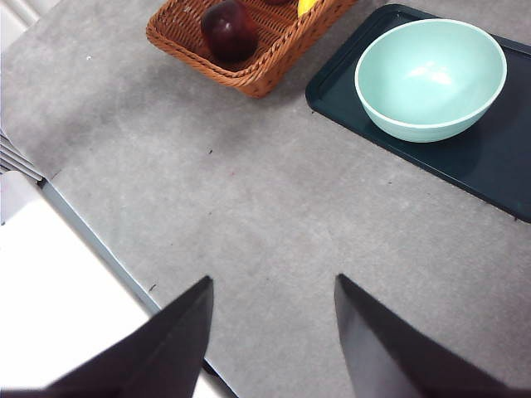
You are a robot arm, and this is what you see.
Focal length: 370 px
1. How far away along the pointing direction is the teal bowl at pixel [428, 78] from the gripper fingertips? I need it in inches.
About 11.3 in along the axis.
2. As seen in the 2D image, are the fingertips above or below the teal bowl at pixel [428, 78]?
In the 2D image, the fingertips are below the teal bowl at pixel [428, 78].
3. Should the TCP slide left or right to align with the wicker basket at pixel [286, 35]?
Confirmed: right.
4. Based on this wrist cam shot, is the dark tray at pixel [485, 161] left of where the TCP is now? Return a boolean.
false
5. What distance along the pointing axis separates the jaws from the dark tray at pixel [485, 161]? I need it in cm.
21.4 cm from the fingertips.
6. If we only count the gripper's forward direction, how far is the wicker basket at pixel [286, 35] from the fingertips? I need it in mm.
Roughly 313 mm.
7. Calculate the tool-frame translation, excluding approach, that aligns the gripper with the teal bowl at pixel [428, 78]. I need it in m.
You'd move 0.155 m to the right and 0.048 m up.
